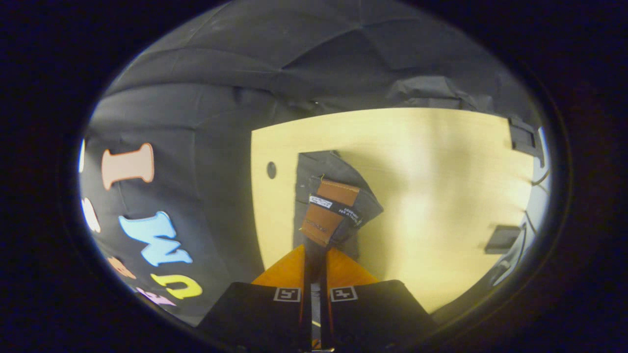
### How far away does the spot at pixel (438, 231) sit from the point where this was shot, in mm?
204 mm

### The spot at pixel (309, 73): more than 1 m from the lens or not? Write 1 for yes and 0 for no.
0

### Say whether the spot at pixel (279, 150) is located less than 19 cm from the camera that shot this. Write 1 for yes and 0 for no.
0

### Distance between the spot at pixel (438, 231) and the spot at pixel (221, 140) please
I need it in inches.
29.6 in

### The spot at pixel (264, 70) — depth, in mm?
424 mm

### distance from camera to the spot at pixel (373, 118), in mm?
264 mm

